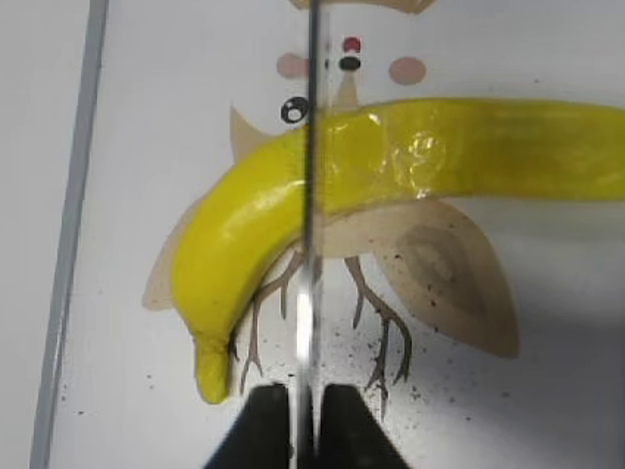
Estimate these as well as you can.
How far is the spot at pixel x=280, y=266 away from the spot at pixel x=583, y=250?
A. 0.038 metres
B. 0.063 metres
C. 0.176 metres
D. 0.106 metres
D.
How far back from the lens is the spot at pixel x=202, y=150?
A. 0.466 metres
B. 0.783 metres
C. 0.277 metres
C.
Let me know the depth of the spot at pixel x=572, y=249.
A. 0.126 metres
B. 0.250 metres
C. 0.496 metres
B.
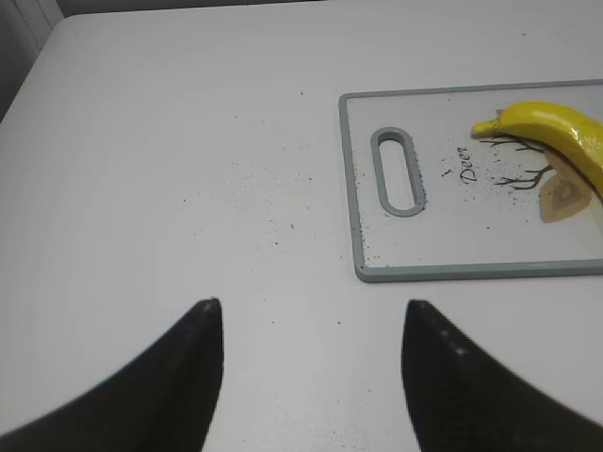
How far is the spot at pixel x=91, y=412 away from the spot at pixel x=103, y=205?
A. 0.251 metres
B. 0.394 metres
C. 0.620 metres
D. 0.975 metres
B.
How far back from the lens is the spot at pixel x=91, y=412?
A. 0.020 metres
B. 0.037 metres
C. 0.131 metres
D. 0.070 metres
D.
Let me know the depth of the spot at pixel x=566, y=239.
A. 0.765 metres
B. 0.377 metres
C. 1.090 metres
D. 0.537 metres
B.
